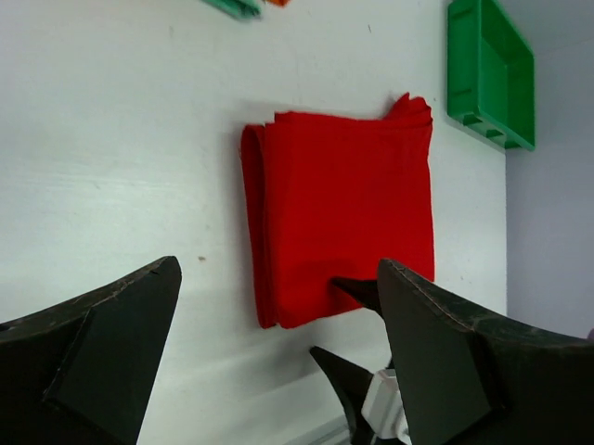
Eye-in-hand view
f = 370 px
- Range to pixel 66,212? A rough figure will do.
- 26 cm
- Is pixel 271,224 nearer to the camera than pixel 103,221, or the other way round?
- Pixel 103,221
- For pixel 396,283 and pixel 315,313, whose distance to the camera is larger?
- Pixel 315,313
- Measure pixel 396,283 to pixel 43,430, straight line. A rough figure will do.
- 10 cm
